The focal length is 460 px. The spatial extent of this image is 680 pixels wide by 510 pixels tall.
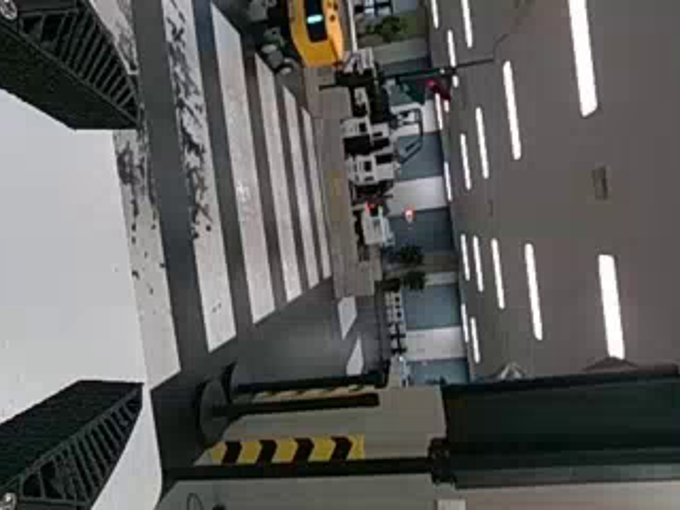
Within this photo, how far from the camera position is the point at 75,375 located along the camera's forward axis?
48.7cm

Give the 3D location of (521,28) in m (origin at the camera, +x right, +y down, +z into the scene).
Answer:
(2.095, -2.625, 5.428)

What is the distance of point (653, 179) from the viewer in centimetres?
303.2

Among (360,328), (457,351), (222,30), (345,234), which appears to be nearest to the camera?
(222,30)

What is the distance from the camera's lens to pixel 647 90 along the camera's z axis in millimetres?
2976

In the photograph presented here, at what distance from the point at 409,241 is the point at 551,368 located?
955.9 cm

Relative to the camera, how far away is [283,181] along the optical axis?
4485 mm

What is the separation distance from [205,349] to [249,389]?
0.448 meters

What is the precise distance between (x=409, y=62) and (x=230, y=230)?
45.421ft

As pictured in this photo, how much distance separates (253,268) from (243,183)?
629 mm

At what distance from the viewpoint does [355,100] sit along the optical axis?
29.885 ft

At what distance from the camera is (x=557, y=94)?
4517 millimetres

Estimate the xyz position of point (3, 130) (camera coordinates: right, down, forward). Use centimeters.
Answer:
(-33.1, -12.2, 43.0)

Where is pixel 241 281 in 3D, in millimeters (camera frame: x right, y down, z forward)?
(-670, 180, 3088)

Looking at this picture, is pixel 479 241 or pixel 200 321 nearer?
pixel 200 321

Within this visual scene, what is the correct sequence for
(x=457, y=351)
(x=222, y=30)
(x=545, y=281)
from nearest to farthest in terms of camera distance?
(x=222, y=30) < (x=545, y=281) < (x=457, y=351)

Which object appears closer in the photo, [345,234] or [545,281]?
[545,281]

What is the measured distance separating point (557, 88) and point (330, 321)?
12.042 ft

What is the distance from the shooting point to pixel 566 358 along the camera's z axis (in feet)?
17.186

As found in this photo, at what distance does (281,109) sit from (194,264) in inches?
111.43

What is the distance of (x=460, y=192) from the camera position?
1226.6cm

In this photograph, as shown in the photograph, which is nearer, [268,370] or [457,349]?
[268,370]

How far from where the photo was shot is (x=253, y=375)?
10.197ft
